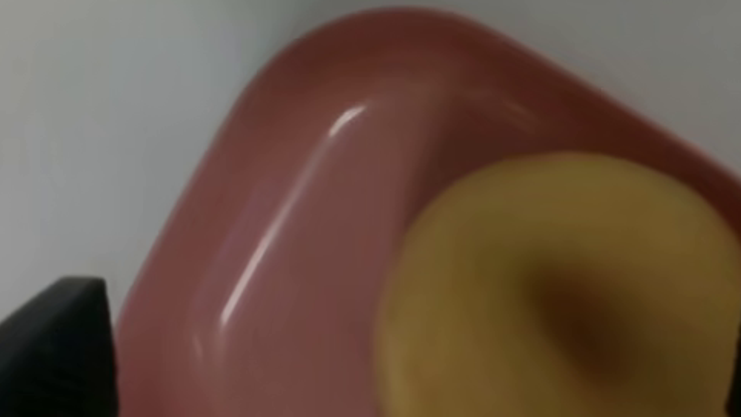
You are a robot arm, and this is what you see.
> The plate located at <299, 236> on the left side of the tool?
a. Yes
b. No
a
> The plate located at <299, 236> is how far from the camera?
a. 6 inches
b. 9 inches
b
